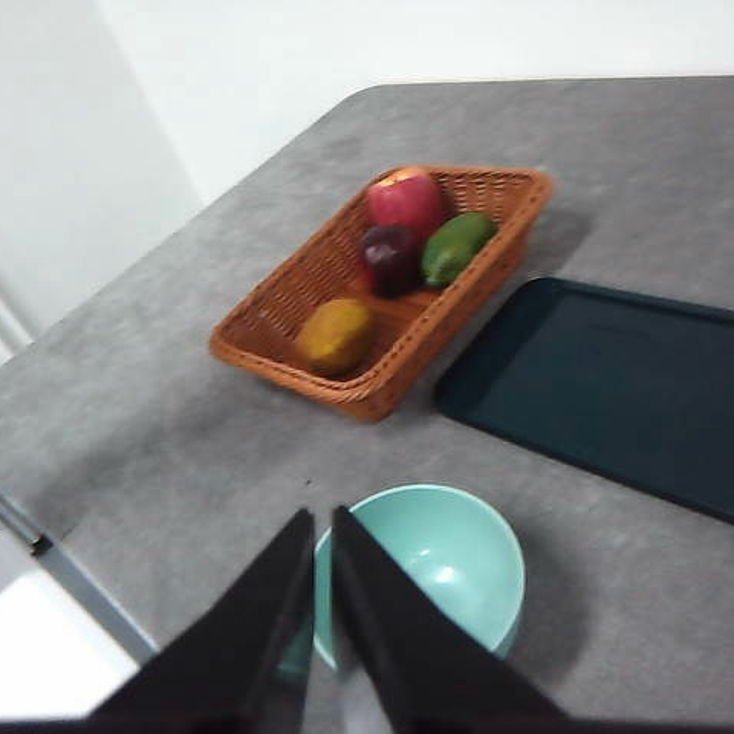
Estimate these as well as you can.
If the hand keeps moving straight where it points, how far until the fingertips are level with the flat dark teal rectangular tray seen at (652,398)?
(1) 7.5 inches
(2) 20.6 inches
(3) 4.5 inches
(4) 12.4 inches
(4)
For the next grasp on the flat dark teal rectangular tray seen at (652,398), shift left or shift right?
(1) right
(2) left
(1)
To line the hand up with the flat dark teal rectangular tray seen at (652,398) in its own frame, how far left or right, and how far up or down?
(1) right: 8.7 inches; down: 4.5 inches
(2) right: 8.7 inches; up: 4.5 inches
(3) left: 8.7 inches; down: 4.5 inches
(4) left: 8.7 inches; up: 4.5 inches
(1)
